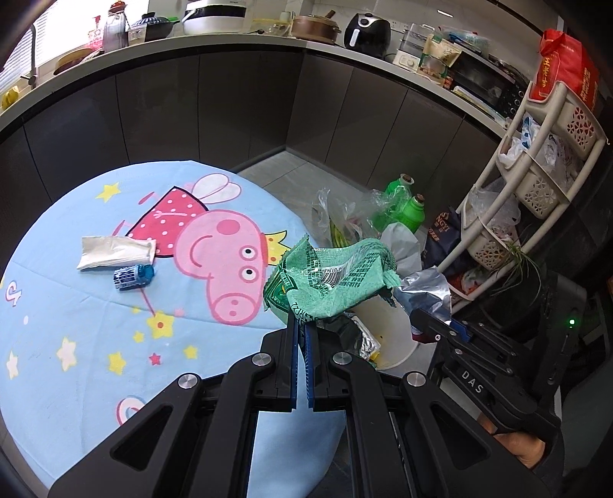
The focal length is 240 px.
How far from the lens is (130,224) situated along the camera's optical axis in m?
0.252

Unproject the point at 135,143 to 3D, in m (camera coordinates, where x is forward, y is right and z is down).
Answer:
(0.612, -0.588, -0.407)

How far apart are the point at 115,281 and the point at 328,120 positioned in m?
1.318

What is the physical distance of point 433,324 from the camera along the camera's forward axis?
173mm

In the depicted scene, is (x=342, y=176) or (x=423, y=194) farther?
(x=342, y=176)

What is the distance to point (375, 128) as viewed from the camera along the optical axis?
1.050 m

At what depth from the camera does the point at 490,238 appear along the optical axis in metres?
0.566

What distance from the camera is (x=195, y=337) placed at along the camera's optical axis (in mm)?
194

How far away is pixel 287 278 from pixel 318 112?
4.432 ft

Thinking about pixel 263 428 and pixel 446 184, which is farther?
pixel 446 184

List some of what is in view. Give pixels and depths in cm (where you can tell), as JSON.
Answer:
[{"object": "crumpled green snack wrapper", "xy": [333, 279], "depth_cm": 12.3}, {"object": "cluttered counter", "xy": [229, 39]}, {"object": "white wrapper", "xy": [114, 252], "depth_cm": 21.2}, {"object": "white basket rack", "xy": [536, 179]}, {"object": "white trash bin", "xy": [398, 340], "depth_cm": 39.4}, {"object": "small blue packet", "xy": [134, 276], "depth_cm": 19.6}]

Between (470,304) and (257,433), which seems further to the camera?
(470,304)

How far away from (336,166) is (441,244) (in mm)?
807

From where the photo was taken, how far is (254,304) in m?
0.226

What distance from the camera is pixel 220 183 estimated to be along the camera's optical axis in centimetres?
32.3

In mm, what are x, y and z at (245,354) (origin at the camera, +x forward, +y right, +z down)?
(196, -50, 87)

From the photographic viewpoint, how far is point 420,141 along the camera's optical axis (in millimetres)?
948

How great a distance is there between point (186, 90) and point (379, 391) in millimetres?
991
